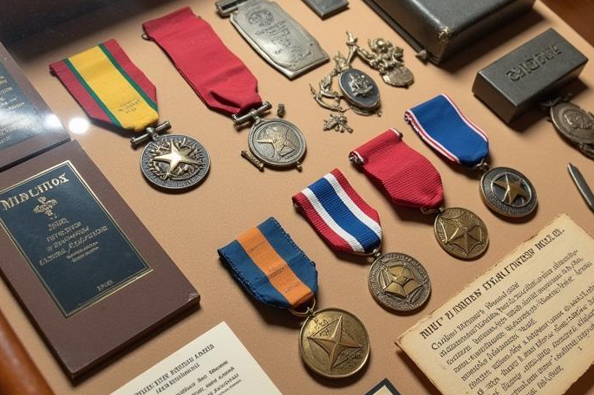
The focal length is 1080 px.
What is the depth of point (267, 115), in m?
0.62
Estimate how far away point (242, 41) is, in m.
0.65
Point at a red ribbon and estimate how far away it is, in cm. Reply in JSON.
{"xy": [205, 61], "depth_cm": 62.7}
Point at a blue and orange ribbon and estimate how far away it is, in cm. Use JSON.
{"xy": [271, 267], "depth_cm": 55.5}
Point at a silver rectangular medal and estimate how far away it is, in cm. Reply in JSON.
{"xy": [272, 32], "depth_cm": 65.3}
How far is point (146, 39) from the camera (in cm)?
63.8
